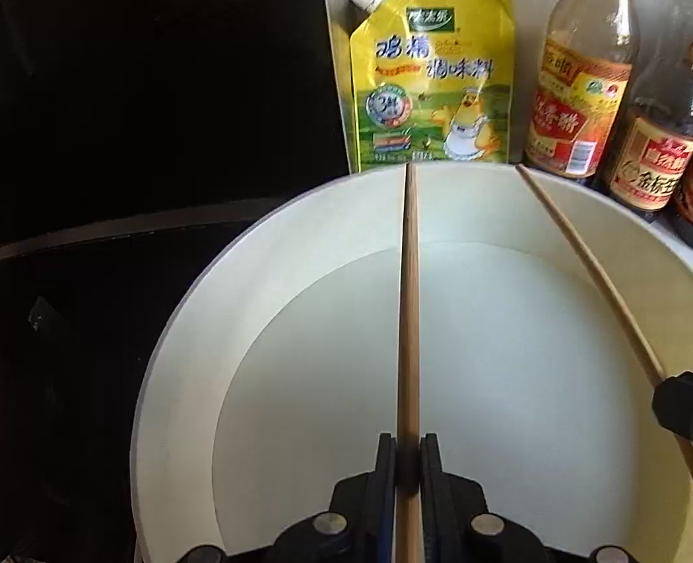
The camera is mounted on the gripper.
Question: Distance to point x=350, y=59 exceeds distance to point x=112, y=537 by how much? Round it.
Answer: 9 cm

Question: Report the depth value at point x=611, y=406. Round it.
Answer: 17 cm

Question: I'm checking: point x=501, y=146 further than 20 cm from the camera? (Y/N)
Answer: Y

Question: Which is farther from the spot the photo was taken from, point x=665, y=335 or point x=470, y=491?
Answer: point x=665, y=335

